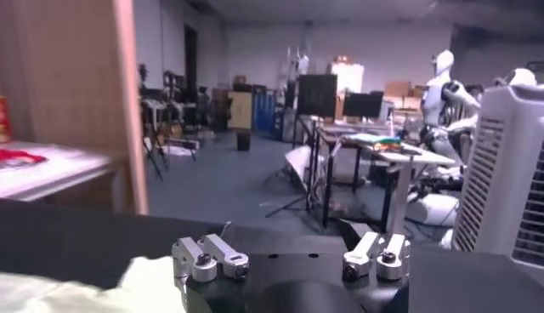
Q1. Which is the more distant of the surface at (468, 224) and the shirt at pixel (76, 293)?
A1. The more distant is the surface at (468, 224).

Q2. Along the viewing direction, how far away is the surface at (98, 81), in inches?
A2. 55in or so.

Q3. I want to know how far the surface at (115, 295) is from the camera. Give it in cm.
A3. The surface at (115, 295) sits about 35cm away.

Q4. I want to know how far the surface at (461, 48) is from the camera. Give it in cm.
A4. Estimated at 717cm.

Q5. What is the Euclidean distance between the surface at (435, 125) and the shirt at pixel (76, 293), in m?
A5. Straight line: 2.62m.

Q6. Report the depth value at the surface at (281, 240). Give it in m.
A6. Somewhere near 0.54m.

